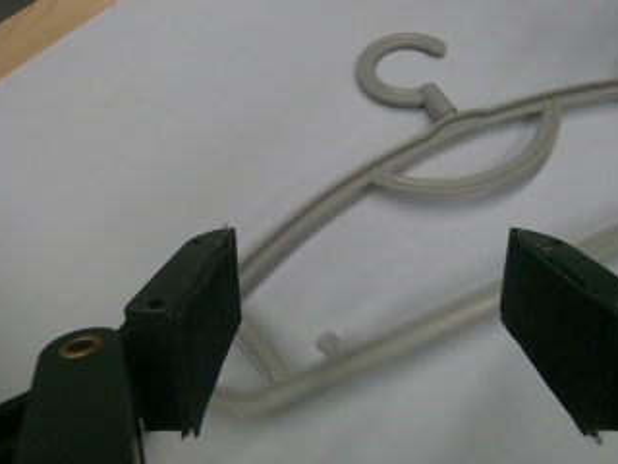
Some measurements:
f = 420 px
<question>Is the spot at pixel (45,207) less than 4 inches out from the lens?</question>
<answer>No</answer>
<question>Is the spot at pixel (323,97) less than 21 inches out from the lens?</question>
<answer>Yes</answer>
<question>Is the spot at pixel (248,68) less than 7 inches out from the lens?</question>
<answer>No</answer>
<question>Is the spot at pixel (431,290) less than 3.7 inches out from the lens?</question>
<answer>No</answer>
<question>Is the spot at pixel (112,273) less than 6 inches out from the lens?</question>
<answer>No</answer>
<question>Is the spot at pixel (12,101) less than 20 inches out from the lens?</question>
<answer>Yes</answer>
